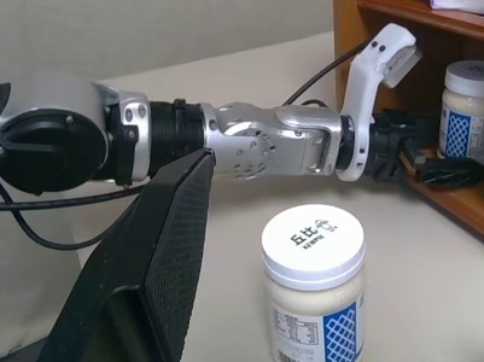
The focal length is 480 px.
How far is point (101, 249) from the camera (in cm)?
7.2
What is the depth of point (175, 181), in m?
0.088
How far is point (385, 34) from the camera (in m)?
0.380
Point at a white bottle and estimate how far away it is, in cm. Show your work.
Location: (313, 243)
Opposite edges: (267, 290), (362, 290)
Size in pixels = 362 − 267 = 95 px
Real size ≈ 5.2 cm
Depth = focal length × real size / size in pixels = 480 × 5.2 / 95 = 26.3 cm
